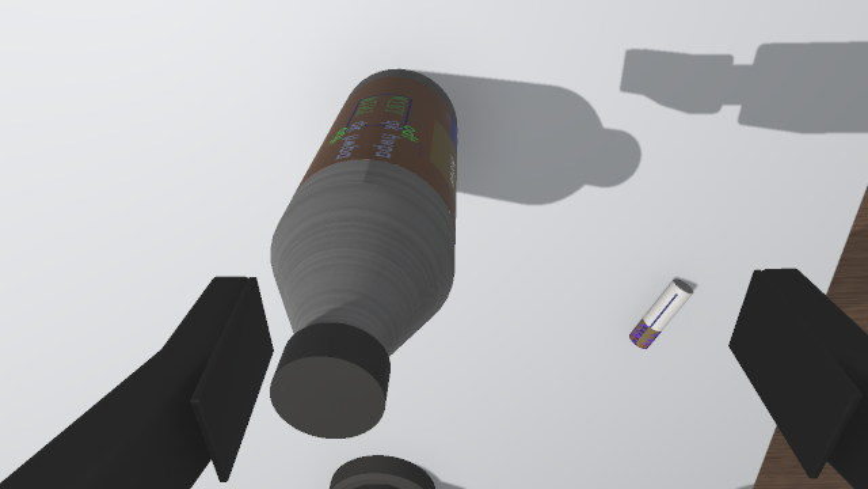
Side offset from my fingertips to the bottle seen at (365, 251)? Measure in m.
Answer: left 0.033 meters
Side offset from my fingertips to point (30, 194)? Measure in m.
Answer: left 0.262 meters
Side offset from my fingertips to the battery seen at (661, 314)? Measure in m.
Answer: right 0.129 meters
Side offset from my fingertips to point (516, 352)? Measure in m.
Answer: right 0.043 meters
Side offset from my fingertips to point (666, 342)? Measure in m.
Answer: right 0.144 meters
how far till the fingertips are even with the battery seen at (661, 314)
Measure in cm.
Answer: roughly 19.8 centimeters
